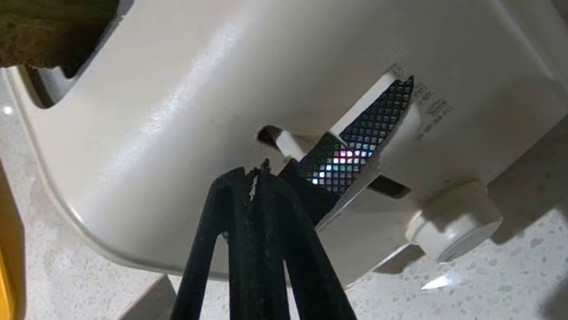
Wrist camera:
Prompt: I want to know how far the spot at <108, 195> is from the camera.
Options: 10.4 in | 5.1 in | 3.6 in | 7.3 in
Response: 5.1 in

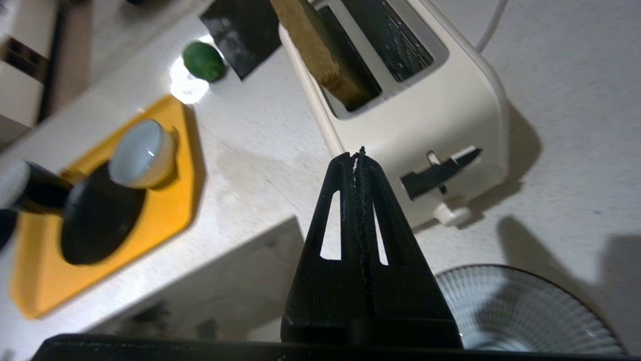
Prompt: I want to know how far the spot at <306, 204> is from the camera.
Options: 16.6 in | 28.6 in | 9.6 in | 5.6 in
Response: 16.6 in

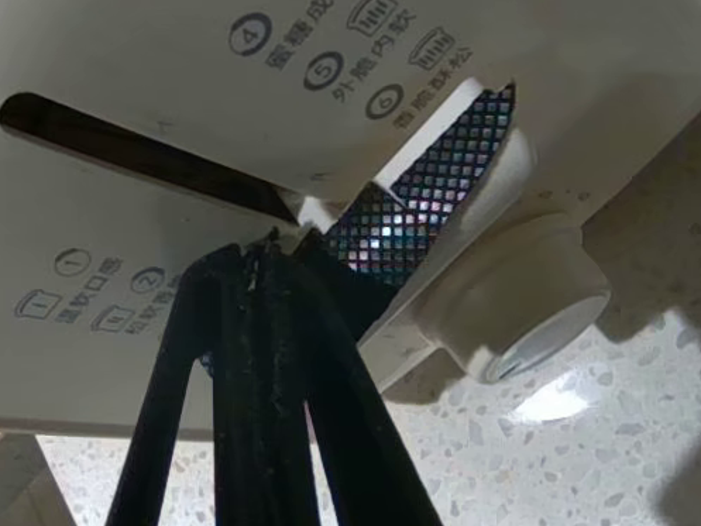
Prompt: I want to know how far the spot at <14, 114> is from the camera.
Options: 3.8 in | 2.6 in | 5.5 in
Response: 3.8 in

